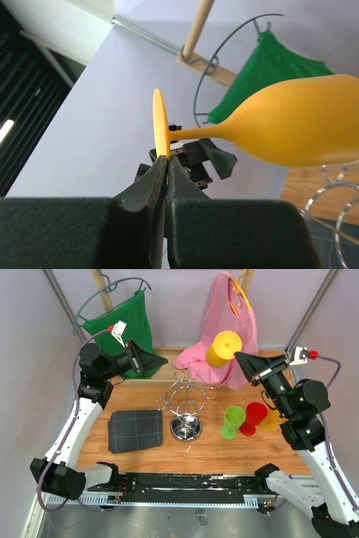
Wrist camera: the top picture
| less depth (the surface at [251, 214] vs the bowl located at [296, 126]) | surface at [251, 214] |
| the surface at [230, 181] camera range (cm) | 90.4 |
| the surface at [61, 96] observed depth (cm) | 307.4 |
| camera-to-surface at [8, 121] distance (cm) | 228.4 |
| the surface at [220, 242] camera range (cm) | 3.0 |
